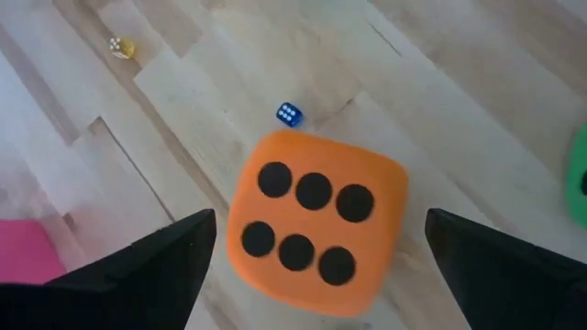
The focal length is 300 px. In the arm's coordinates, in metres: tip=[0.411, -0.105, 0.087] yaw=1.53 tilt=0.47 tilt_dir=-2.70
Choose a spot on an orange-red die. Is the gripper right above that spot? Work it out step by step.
Orange-red die: at (316, 225)
Going straight down, the gripper lands at: (330, 214)
Gap right in the image: about -0.006 m
Gap up in the image: about -0.004 m
Image right, in the arm's axes = (cos(yaw), sin(yaw)) = (cos(1.53), sin(1.53)) = (0.041, 0.999)
Image up, in the arm's axes = (-sin(yaw), cos(yaw)) = (-0.999, 0.041)
Move = gap right * image right + gap up * image up = -0.006 * (0.041, 0.999) + (-0.004) * (-0.999, 0.041) = (0.004, -0.006) m
Goal = tip + move = (0.411, -0.105) + (0.004, -0.006) = (0.415, -0.111) m
Distance to move = sqrt(0.004^2 + (-0.006)^2) = 0.007 m
Lined up (within 0.02 m)? 0.007 < 0.02, so yes
